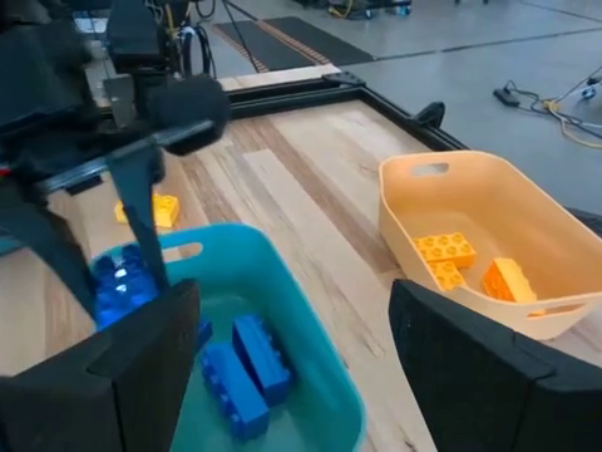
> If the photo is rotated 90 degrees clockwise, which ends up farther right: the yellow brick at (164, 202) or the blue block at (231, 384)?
The yellow brick
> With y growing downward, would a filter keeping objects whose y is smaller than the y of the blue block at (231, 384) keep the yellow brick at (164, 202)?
Yes
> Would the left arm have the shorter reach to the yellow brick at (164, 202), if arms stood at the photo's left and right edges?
Yes
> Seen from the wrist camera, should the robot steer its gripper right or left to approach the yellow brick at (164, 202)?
Left
